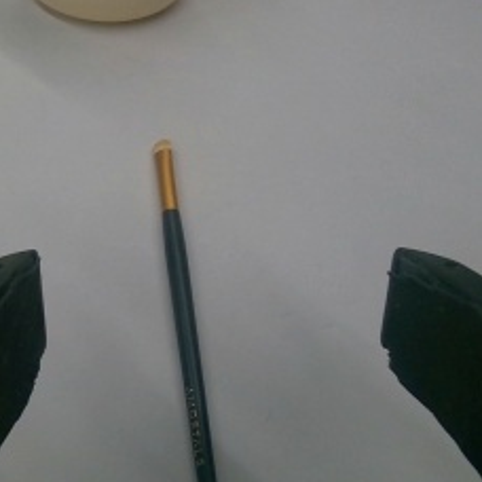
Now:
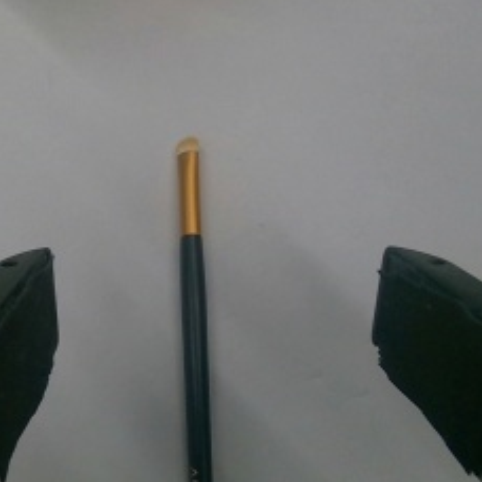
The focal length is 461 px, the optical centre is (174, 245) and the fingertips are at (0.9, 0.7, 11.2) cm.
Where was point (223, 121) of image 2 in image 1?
[190, 128]
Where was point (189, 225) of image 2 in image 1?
[168, 203]
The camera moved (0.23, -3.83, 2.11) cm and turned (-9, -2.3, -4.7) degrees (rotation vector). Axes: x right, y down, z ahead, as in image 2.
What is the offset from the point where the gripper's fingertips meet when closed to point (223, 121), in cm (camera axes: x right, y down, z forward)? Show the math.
Same point in image 1: (190, 128)
Lens distortion: small
Corrected for the turn = (190, 128) rotated by (9, 2.3, 4.7) degrees = (223, 49)
Parallax in y = 49 - 121 = -72 px
Pixels from centre = 49 - 245 = -196 px
Depth = (focal length * move down - pixels from centre * move ahead) / parallax = (461 * (-3.83) - (-196) * 2.11) / (-72) = (-1765.63 - (-413.56)) / (-72) = -1352.07 / (-72) = 18.8 cm
Right of the camera = (x - centre x) * depth / focal length = (223 - 174) * 18.8 / 461 = 2.0 cm
Down from the camera = (y - centre y) * depth / focal length = (121 - 245) * 18.8 / 461 = -5.1 cm
From the fingertips = (right, down, depth) - fingertips = (2.0, -5.1, 18.8) - (0.9, 0.7, 11.2) = (1.1, -5.8, 7.6) cm
Would closing now pinch that exact spot? no
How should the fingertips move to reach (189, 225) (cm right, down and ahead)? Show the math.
Same point in image 1: (168, 203)
Lens distortion: small
Corrected for the turn = (168, 203) rotated by (9, 2.3, 4.7) degrees = (193, 129)
Parallax in y = 129 - 225 = -96 px
Pixels from centre = 129 - 245 = -116 px
Depth = (focal length * move down - pixels from centre * move ahead) / parallax = (461 * (-3.83) - (-116) * 2.11) / (-96) = (-1765.63 - (-244.76)) / (-96) = -1520.87 / (-96) = 15.8 cm
Right of the camera = (x - centre x) * depth / focal length = (189 - 174) * 15.8 / 461 = 0.5 cm
Down from the camera = (y - centre y) * depth / focal length = (225 - 245) * 15.8 / 461 = -0.7 cm
From the fingertips = (right, down, depth) - fingertips = (0.5, -0.7, 15.8) - (0.9, 0.7, 11.2) = (-0.4, -1.4, 4.6) cm
Would closing now pinch that exact spot? no
